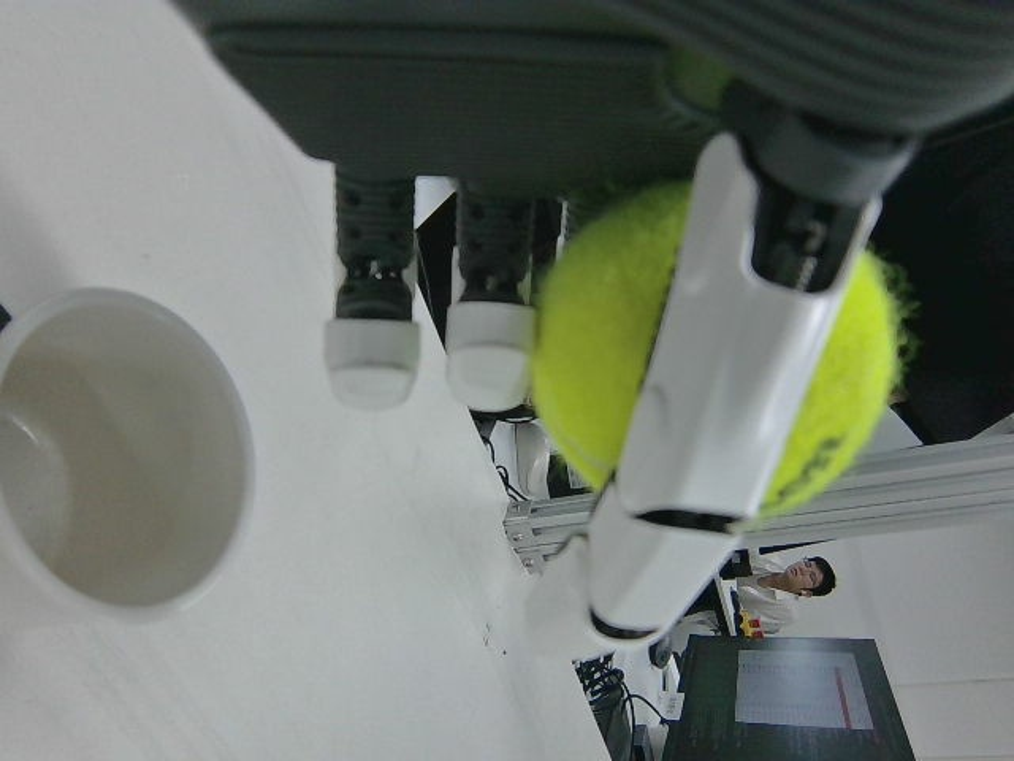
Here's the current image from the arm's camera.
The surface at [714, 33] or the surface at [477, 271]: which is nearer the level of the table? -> Of the surface at [714, 33] and the surface at [477, 271], the surface at [477, 271] is lower.
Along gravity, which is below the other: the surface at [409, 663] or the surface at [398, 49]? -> Of the surface at [409, 663] and the surface at [398, 49], the surface at [409, 663] is lower.
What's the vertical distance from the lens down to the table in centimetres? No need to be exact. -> The lens's height over the table is 27 cm.
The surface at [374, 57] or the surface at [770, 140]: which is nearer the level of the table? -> The one that's lower is the surface at [374, 57].
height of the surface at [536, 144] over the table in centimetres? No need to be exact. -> Measured up from the table, the surface at [536, 144] is at 24 cm.
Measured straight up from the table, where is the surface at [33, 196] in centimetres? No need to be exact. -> The surface at [33, 196] is 0 cm above the table.
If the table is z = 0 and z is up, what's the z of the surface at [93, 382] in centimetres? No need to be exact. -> Measured up from the table, the surface at [93, 382] is at 4 cm.
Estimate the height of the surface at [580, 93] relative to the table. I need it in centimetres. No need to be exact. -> The surface at [580, 93] is 25 cm above the table.
